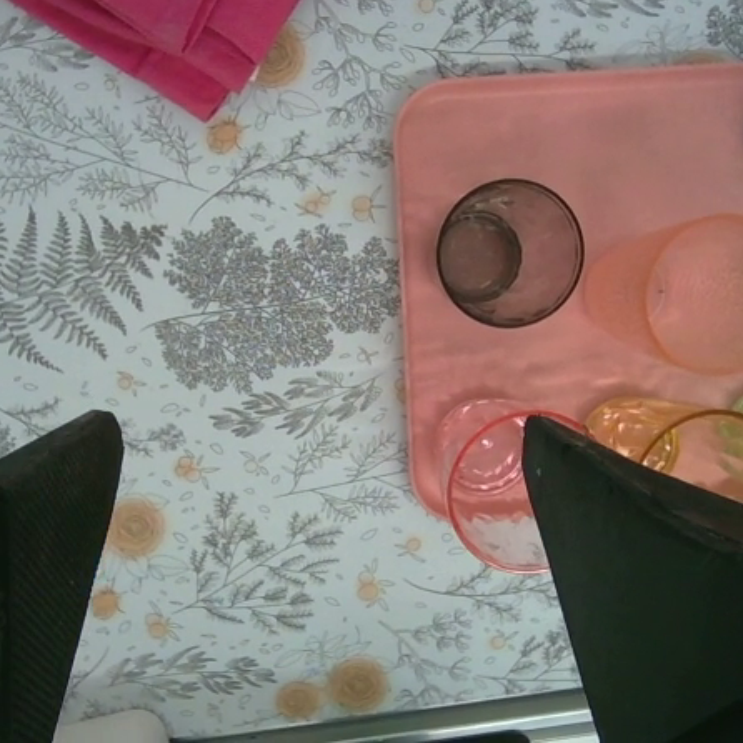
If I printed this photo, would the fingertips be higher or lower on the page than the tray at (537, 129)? lower
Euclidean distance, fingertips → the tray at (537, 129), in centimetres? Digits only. 31.5
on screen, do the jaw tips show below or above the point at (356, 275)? below
